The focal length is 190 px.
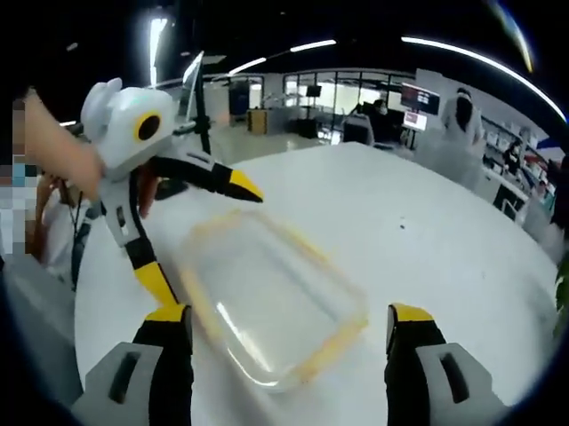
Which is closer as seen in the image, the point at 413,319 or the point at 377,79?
the point at 413,319

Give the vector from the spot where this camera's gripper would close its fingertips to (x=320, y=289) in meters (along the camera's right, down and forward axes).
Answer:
(0.030, 0.032, 0.089)

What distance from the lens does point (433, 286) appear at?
20.3cm

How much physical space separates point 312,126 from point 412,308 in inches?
189.68

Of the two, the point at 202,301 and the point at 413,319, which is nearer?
the point at 413,319

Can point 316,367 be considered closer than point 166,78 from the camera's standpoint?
Yes

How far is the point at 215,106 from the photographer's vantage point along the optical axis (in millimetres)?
4345

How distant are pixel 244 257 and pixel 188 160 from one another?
5.95 inches

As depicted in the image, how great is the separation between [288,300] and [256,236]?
0.407 feet

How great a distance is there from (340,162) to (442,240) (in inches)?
17.10

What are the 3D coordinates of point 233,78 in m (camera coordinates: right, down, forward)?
(-1.513, -3.971, 4.084)

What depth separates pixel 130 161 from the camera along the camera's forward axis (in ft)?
0.370

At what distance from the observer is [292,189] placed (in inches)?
17.07

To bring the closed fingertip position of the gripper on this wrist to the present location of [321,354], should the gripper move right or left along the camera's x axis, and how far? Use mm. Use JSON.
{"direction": "right", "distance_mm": 23}

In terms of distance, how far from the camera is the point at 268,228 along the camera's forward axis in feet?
1.029

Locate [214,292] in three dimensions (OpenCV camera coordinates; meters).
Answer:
(-0.089, 0.091, 0.208)

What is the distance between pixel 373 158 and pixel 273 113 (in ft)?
14.134

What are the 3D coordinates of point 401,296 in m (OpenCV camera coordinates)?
(0.149, 0.102, 0.198)

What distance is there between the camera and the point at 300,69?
415.9 cm

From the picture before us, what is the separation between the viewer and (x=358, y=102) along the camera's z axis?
13.358 feet

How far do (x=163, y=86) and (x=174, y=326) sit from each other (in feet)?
19.409

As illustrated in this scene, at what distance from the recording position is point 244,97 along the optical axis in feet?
14.670

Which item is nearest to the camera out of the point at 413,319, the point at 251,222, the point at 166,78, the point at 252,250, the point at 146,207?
the point at 413,319

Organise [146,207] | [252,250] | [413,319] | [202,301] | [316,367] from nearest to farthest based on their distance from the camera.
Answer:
[413,319], [316,367], [146,207], [202,301], [252,250]

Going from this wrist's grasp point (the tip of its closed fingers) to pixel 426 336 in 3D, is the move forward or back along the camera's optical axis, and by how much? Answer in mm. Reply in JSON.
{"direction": "back", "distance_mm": 69}

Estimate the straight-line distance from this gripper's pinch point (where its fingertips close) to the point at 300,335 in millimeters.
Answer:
77

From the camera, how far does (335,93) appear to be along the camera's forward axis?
13.701 ft
